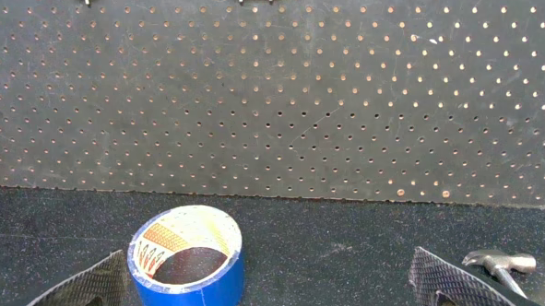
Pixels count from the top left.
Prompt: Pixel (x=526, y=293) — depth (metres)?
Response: approximately 0.255 m

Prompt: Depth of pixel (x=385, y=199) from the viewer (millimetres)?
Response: approximately 358 mm

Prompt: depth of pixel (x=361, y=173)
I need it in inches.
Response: approximately 13.7 in

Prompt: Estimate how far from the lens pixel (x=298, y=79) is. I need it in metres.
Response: approximately 0.316 m

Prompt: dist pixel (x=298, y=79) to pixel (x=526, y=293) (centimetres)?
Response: approximately 28.0 cm

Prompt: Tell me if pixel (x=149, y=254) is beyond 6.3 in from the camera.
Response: yep

